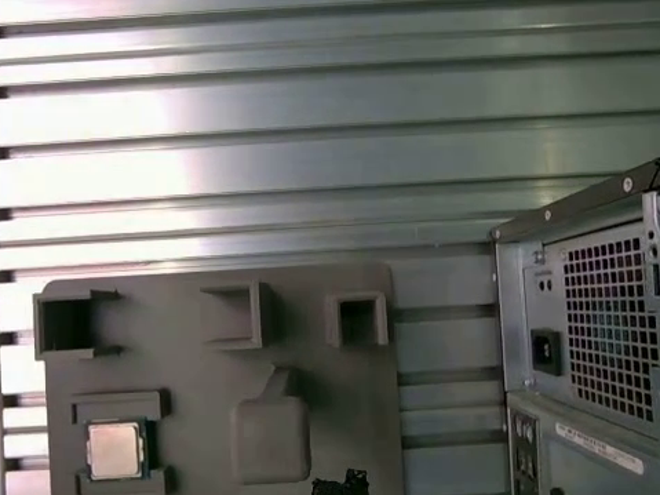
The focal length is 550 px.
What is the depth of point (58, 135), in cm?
35.3
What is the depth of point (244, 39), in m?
0.35
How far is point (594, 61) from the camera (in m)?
0.35
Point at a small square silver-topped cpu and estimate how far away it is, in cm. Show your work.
Location: (115, 441)
Opposite edges: (116, 422), (116, 479)
Apparent size = 479 - 422 = 57 px
Real size ~ 3.4 cm
Depth = focal length * real size / apparent size = 550 * 3.4 / 57 = 32.8 cm
